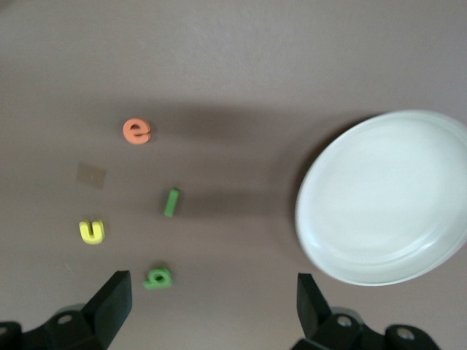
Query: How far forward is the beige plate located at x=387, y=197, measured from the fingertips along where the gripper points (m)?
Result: 0.148
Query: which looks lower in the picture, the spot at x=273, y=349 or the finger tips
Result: the spot at x=273, y=349
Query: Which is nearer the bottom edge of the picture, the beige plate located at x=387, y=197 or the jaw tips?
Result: the jaw tips
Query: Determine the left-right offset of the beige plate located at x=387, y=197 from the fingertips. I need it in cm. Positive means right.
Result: +18.1
